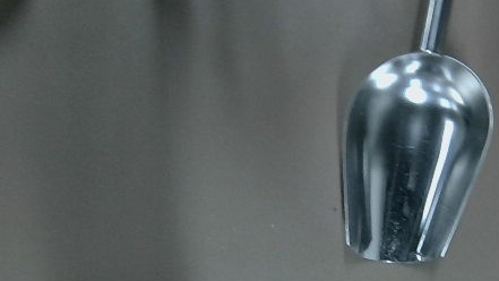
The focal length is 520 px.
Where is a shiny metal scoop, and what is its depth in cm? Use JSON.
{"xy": [420, 117], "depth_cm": 33.8}
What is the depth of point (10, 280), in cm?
35.6
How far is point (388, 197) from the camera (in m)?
0.353
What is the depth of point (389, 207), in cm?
35.5
